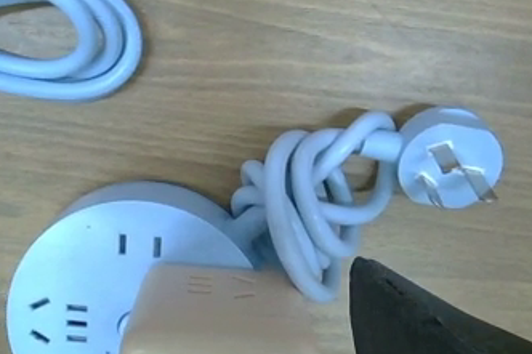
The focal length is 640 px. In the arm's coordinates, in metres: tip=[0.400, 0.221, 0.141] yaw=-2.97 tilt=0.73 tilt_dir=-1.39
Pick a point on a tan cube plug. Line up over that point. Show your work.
Tan cube plug: at (217, 351)
Spot straight below the gripper: (178, 220)
Gap right in the image ≈ 0.012 m
Gap up in the image ≈ -0.026 m
Image right, in the arm's axes = (cos(yaw), sin(yaw)) = (cos(-2.97), sin(-2.97)) = (-0.985, -0.171)
Image up, in the arm's axes = (-sin(yaw), cos(yaw)) = (0.171, -0.985)
Move = gap right × image right + gap up × image up = 0.012 × (-0.985, -0.171) + (-0.026) × (0.171, -0.985) = (-0.016, 0.024) m
New position = tip + move = (0.400, 0.221) + (-0.016, 0.024) = (0.384, 0.245) m
Distance to move = √((-0.016)² + 0.024²) = 0.029 m
Lined up before moving (within 0.02 m)? 0.029 ≥ 0.02, so no
